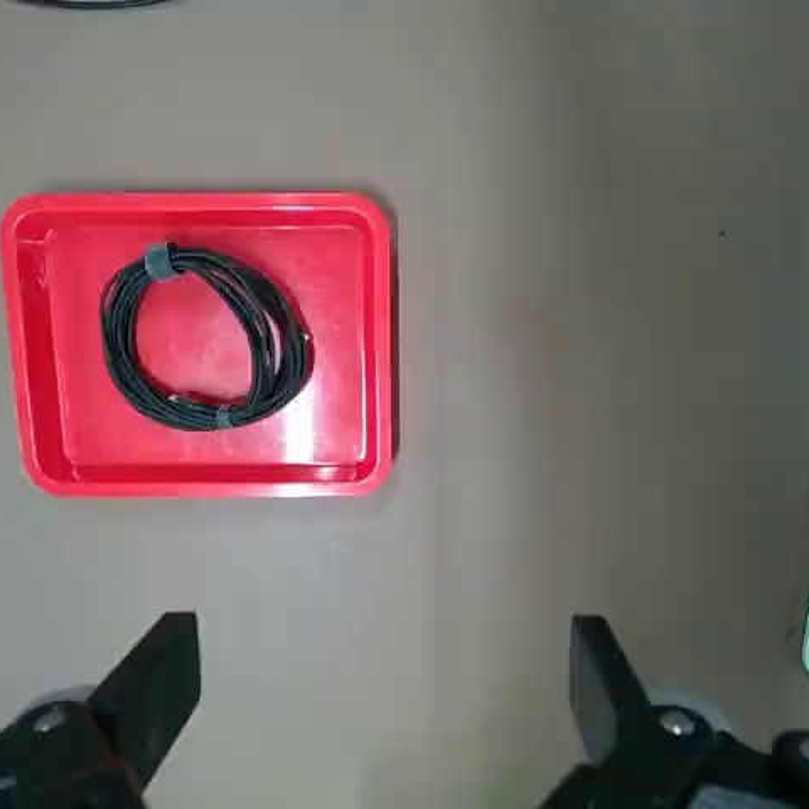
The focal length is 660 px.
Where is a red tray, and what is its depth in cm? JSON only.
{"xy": [322, 243], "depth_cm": 58.2}
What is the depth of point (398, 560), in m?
0.63
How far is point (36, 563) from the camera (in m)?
0.63
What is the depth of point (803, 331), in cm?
59.6
